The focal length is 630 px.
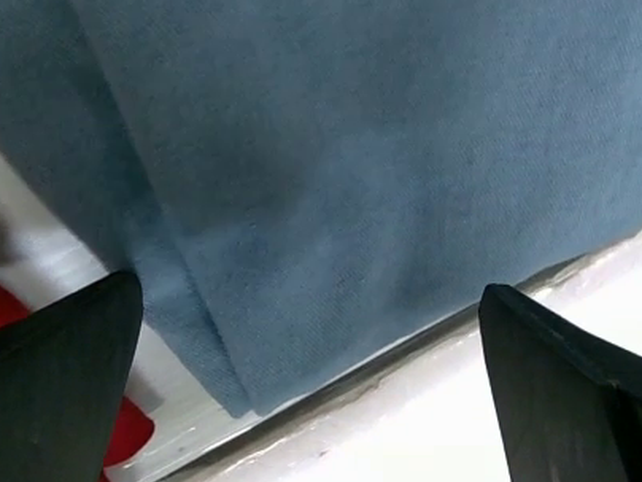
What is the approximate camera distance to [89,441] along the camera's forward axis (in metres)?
0.123

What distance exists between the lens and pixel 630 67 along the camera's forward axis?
173mm

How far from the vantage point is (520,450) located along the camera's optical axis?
11.7cm

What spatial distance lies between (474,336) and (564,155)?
9.3 centimetres

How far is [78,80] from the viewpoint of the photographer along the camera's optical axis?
0.123 metres

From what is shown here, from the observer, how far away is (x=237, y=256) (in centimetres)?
15.7

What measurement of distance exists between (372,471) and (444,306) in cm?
11.0

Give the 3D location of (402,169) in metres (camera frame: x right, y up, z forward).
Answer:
(0.022, 0.019, 0.165)

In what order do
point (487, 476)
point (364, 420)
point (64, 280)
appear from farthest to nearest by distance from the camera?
point (487, 476) → point (364, 420) → point (64, 280)

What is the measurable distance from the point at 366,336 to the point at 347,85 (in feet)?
0.263

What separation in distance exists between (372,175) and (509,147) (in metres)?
0.042

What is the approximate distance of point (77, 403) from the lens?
117 mm

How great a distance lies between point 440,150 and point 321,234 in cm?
3.9

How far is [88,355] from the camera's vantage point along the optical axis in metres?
0.122

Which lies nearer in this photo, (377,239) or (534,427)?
(534,427)

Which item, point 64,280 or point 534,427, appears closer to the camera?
point 534,427

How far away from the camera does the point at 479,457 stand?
30.6 cm

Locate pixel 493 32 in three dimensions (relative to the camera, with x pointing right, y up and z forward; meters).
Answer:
(0.043, 0.052, 0.152)

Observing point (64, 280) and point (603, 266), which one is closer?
point (64, 280)

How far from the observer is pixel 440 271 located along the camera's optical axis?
0.622 feet

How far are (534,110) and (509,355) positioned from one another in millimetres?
78

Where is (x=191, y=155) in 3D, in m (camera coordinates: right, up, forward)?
(-0.029, 0.019, 0.138)

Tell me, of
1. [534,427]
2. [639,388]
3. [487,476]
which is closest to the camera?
[639,388]
